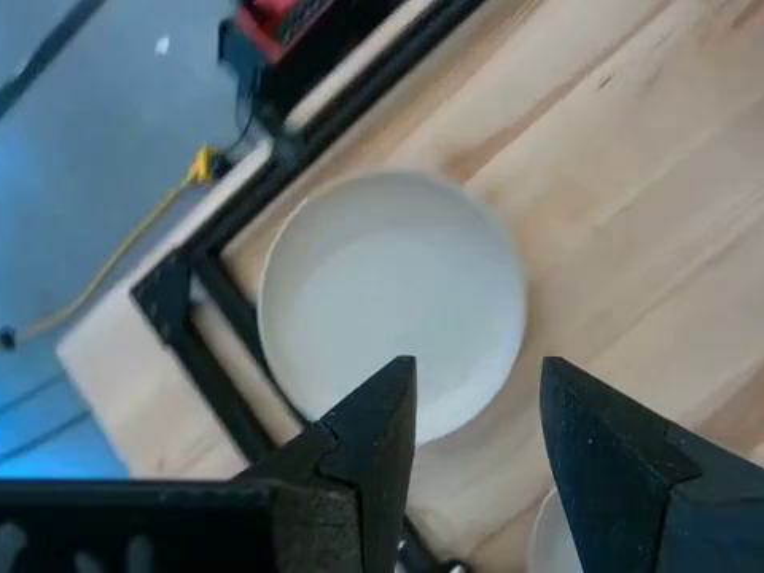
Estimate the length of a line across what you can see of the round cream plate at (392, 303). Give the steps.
Actual size ≈ 20.2 cm
Opposite edges: (262, 272), (523, 333)
Size in pixels = √((523 − 262)² + (333 − 272)²) = 268 px
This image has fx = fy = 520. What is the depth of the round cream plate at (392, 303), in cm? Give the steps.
Depth = focal length × actual size ÷ size in pixels = 520 × 20.2 ÷ 268 = 39.2 cm
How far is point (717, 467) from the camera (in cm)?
6.3
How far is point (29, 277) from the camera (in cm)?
156.0
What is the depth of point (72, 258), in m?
1.52
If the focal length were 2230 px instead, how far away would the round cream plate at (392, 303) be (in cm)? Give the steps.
Depth = focal length × actual size ÷ size in pixels = 2230 × 20.2 ÷ 268 = 168.1 cm
